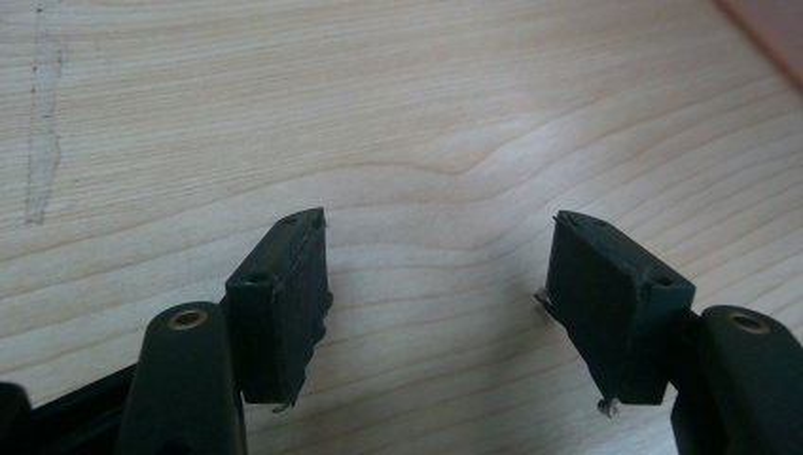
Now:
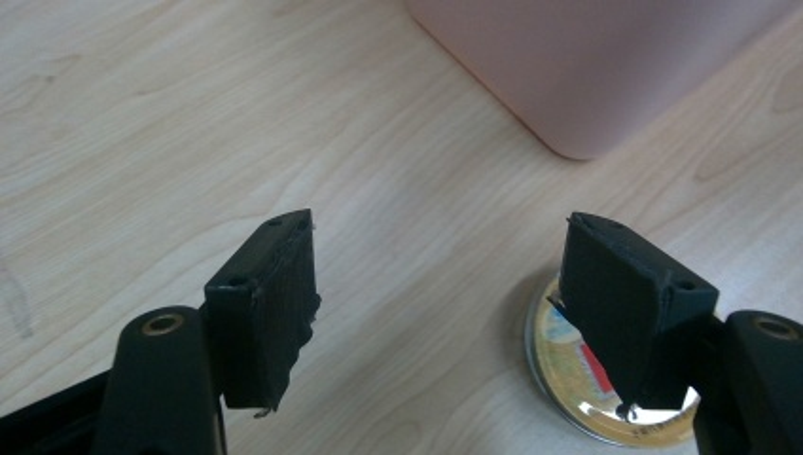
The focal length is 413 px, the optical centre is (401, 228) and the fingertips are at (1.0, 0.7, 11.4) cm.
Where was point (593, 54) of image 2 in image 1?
out of view
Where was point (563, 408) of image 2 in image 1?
out of view
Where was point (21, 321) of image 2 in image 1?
[37, 197]
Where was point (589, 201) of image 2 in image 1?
out of view
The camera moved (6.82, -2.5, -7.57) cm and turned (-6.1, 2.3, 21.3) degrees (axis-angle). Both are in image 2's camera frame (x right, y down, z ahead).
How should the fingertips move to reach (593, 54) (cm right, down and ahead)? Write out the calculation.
In image 1: out of view, so can't triangulate
Depth by eye ≈ 14.1 cm
Right of the camera = (x − centre x) × depth / focal length = (593 − 401) × 14.1 / 413 = 6.6 cm
Down from the camera = (y − centre y) × depth / focal length = (54 − 228) × 14.1 / 413 = -5.9 cm
Offset = (right, down, depth) − fingertips = (6.6, -5.9, 14.1) − (1.0, 0.7, 11.4) = (5.6, -6.6, 2.7) cm
Would closing now pinch that exact spot? no
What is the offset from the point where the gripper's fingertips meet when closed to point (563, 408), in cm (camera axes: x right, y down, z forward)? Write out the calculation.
In image 1: out of view, so can't triangulate
Depth by eye ≈ 14.5 cm
Right of the camera = (x − centre x) × depth / focal length = (563 − 401) × 14.5 / 413 = 5.7 cm
Down from the camera = (y − centre y) × depth / focal length = (408 − 228) × 14.5 / 413 = 6.3 cm
Offset = (right, down, depth) − fingertips = (5.7, 6.3, 14.5) − (1.0, 0.7, 11.4) = (4.7, 5.6, 3.1) cm
Would closing now pinch that exact spot? no
